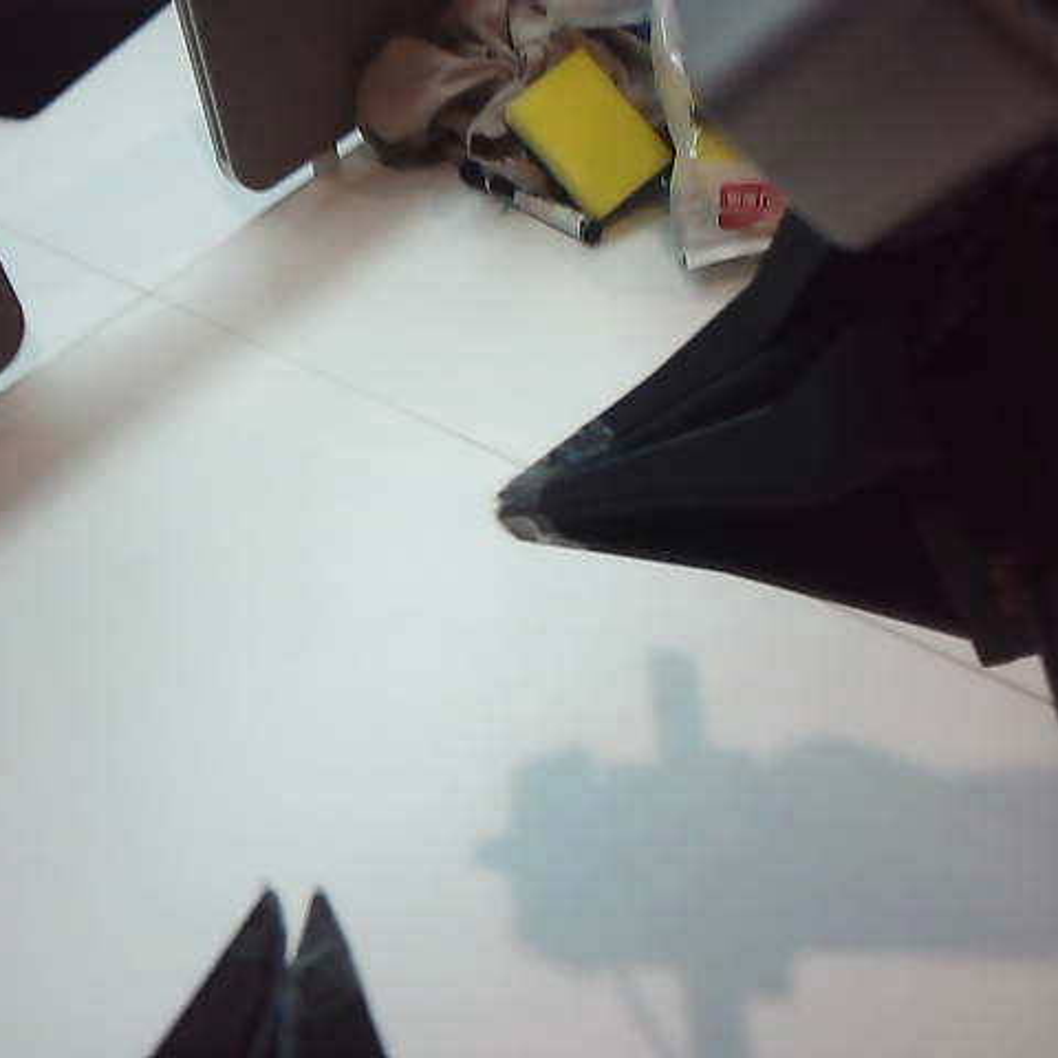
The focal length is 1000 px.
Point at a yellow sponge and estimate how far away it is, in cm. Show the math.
Pixel: (574, 120)
Endpoints: (539, 77), (634, 190)
Apparent size = √((634 − 539)² + (190 − 77)²) = 148 px
True size ≈ 10.4 cm
Depth = focal length × true size ÷ apparent size = 1000 × 10.4 ÷ 148 = 70.3 cm
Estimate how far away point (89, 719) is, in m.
0.506
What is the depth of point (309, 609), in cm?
53.4
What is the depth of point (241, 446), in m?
0.630
